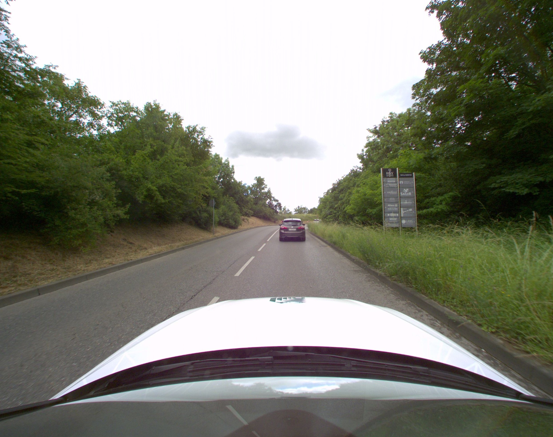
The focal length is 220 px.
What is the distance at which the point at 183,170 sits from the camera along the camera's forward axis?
12087mm

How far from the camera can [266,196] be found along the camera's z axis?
183ft

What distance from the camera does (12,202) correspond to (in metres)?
6.53

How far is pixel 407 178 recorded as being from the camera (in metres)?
9.00

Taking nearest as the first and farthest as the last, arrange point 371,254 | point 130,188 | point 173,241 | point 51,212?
point 371,254, point 51,212, point 130,188, point 173,241

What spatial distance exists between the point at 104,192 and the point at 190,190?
13.9 feet

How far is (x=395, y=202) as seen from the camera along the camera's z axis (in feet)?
29.5

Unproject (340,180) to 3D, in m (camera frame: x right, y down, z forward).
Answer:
(7.30, -4.25, 24.04)

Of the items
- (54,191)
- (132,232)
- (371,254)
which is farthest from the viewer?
(132,232)

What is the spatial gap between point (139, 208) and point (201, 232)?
6378 mm

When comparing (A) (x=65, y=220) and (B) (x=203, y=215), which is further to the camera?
(B) (x=203, y=215)

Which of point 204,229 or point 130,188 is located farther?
point 204,229

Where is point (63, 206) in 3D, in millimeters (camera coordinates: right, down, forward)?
(-7173, -386, 7546)

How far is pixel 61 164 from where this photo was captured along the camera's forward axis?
757 centimetres

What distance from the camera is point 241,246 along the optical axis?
468 inches

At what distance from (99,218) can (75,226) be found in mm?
1114

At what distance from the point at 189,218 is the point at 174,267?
12.4 m

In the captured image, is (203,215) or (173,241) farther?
(203,215)

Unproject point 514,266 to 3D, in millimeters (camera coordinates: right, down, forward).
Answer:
(3686, 731, 3193)

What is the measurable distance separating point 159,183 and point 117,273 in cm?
561

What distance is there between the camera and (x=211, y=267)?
6905 millimetres

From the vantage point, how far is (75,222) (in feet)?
24.4

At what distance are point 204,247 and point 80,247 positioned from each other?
4.81 m
